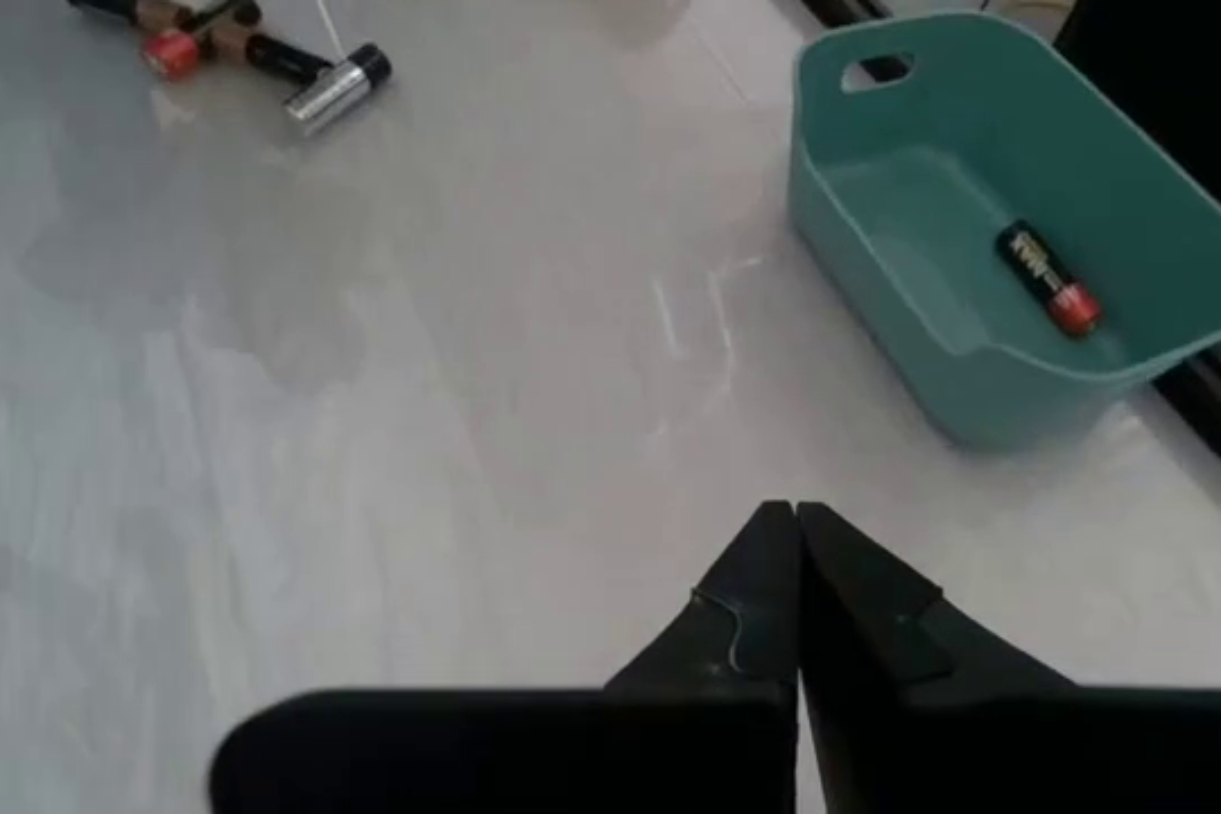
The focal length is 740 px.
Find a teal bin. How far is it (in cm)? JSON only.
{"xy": [986, 143], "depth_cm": 29.0}
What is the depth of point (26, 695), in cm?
17.3
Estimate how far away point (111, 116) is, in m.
0.272
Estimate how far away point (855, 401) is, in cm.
24.5
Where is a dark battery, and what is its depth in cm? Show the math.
Position in the image: (1020, 247)
Edges: (1005, 229), (1092, 330)
Apparent size = sqrt((1092 - 1005)**2 + (330 - 229)**2) = 133 px
True size ~ 5.0 cm
Distance = focal length * true size / apparent size = 740 * 5.0 / 133 = 27.8 cm
